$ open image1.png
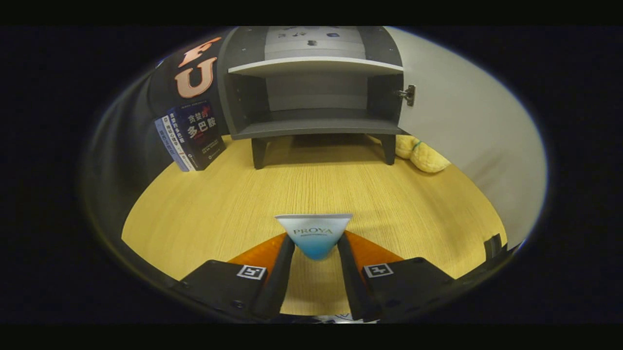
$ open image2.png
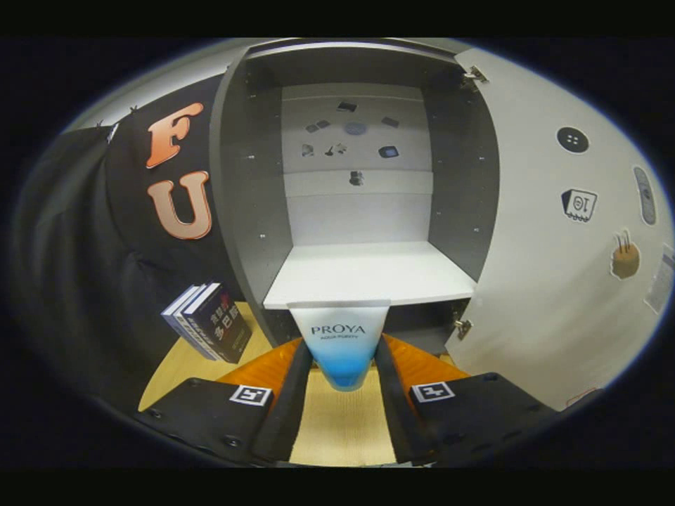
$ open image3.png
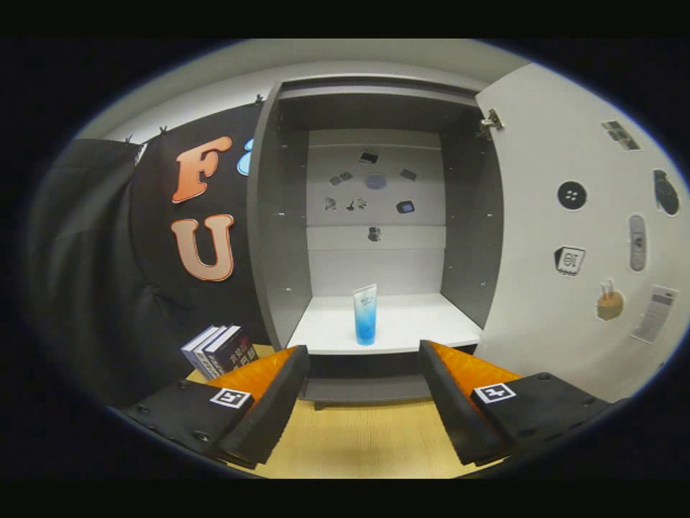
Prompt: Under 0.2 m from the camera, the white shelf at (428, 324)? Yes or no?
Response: No.

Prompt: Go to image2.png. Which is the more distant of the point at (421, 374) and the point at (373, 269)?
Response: point at (373, 269)

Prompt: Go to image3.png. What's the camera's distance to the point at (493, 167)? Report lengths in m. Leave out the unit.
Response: 0.316

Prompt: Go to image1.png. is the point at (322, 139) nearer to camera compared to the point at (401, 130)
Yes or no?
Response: No.

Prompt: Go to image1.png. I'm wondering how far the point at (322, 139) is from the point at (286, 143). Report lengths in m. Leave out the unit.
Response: 0.128

